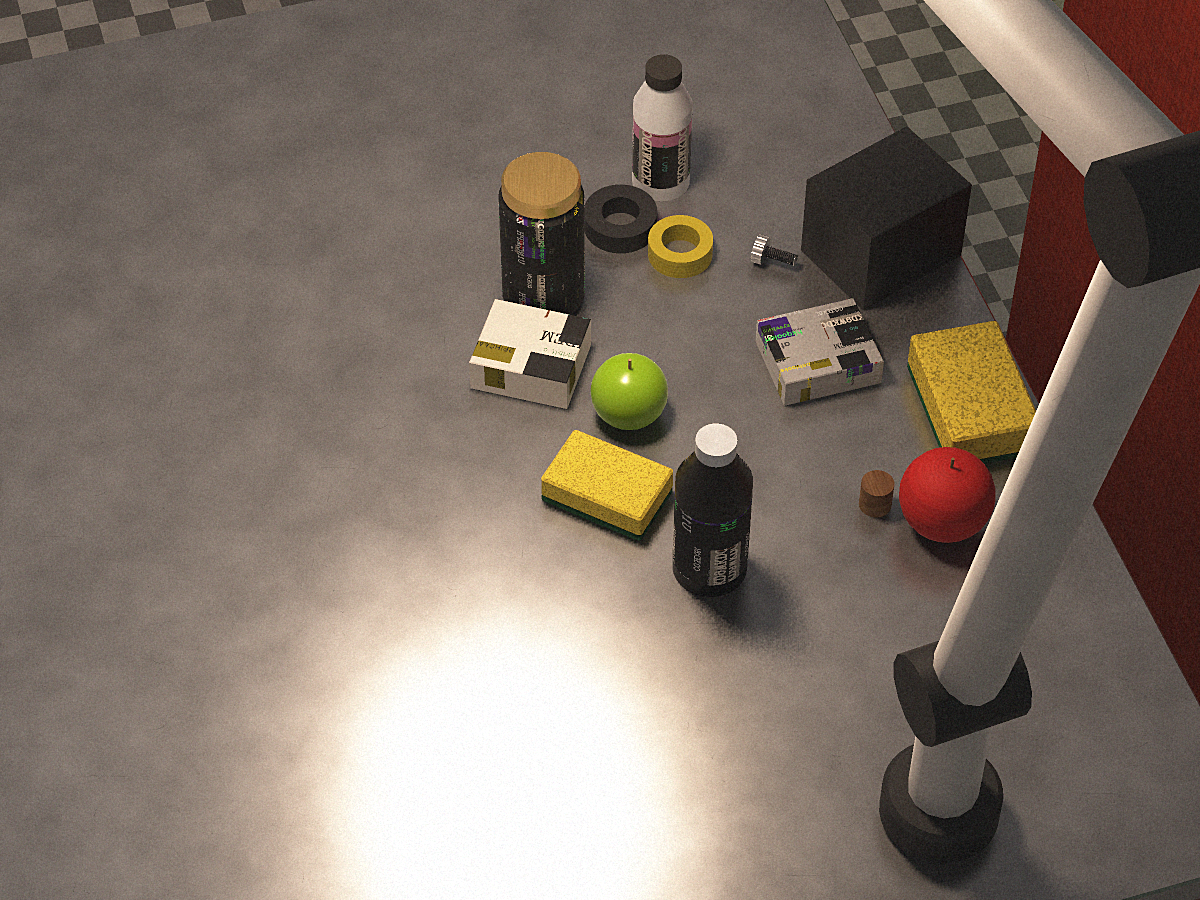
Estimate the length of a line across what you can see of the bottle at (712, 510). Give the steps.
Physical size ≈ 5.6 cm
Endpoints: (674, 508), (750, 512)
Size in the image = √((750 - 674)² + (512 - 508)²) = 76 px
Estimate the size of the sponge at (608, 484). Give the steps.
Physical size ≈ 9.2 cm
Endpoints: (552, 461), (662, 507)
Size in the image = √((662 - 552)² + (507 - 461)²) = 119 px
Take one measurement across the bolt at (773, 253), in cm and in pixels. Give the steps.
Physical size ≈ 3.8 cm
Endpoints: (753, 246), (796, 261)
Size in the image = √((796 - 753)² + (261 - 246)²) = 46 px
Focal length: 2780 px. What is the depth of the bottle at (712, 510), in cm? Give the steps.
Depth = focal length · physical size / size in the image = 2780 · 5.6 / 76 = 204.8 cm
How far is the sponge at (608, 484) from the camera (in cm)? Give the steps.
Depth = focal length · physical size / size in the image = 2780 · 9.2 / 119 = 214.9 cm
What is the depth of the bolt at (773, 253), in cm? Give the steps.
Depth = focal length · physical size / size in the image = 2780 · 3.8 / 46 = 229.7 cm
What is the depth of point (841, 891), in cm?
194.2
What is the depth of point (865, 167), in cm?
226.3
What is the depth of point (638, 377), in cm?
216.3
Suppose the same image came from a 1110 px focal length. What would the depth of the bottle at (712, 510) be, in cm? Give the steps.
Depth = focal length · physical size / size in the image = 1110 · 5.6 / 76 = 81.8 cm
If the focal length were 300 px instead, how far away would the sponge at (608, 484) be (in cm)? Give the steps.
Depth = focal length · physical size / size in the image = 300 · 9.2 / 119 = 23.2 cm
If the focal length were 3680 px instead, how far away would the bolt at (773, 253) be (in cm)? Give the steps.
Depth = focal length · physical size / size in the image = 3680 · 3.8 / 46 = 304.0 cm
